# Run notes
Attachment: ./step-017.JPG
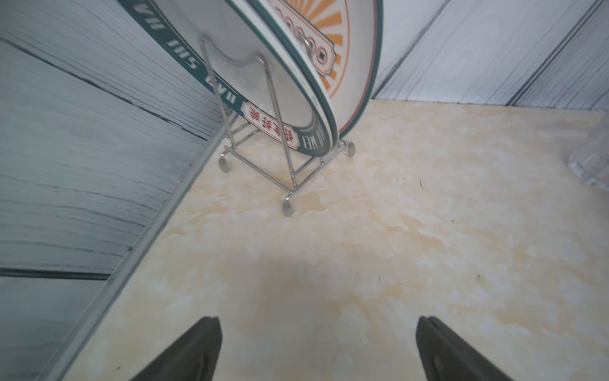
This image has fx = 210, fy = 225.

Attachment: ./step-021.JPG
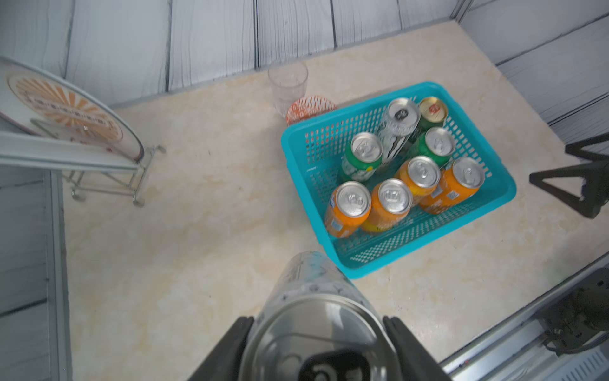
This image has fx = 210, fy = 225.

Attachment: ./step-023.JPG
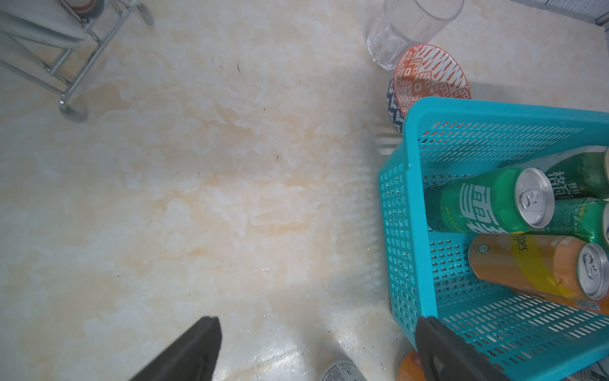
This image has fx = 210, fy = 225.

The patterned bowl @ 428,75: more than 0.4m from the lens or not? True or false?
False
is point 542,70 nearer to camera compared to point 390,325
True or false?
False
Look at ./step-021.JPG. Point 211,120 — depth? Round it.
Approx. 0.49m
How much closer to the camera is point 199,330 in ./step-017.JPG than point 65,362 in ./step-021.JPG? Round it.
0.25m
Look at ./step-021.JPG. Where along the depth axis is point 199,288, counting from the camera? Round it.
Approx. 0.37m
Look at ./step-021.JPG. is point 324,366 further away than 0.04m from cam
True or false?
True
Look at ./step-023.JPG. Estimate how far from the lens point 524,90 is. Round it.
Approx. 0.39m
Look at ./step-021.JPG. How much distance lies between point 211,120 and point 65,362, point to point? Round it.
Approx. 0.46m
